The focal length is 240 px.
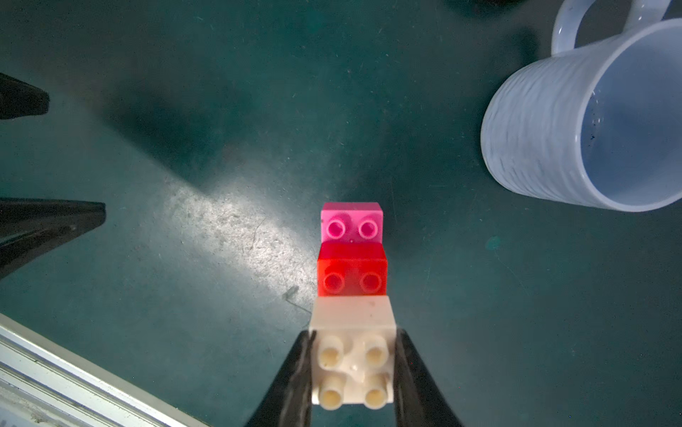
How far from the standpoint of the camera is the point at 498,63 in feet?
0.657

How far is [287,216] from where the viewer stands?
0.733 feet

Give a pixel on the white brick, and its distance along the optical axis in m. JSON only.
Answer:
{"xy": [352, 369], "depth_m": 0.081}

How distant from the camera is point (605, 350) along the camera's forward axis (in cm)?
26.3

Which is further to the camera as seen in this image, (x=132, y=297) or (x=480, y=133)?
(x=132, y=297)

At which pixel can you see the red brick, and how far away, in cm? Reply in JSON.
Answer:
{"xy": [352, 273], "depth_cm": 10.2}

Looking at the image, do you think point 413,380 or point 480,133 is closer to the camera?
point 413,380

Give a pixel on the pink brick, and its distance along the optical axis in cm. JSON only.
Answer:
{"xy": [350, 221], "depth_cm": 11.5}

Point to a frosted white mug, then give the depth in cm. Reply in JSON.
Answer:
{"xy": [553, 129], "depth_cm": 13.5}

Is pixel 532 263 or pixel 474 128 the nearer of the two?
pixel 474 128

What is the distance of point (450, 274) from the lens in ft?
0.786

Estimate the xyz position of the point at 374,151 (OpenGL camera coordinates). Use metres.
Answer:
(0.027, 0.048, -0.213)

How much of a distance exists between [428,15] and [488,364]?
0.326m

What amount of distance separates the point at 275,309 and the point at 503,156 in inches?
9.41

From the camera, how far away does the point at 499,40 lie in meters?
0.197

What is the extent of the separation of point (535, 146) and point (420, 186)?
89mm

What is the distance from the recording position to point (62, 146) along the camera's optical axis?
0.675 feet

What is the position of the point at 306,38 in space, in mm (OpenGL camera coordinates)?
(-32, 130, -194)

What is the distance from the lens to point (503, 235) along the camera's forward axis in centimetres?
23.2

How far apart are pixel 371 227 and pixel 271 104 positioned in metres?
0.147

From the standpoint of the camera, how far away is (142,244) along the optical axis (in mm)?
225
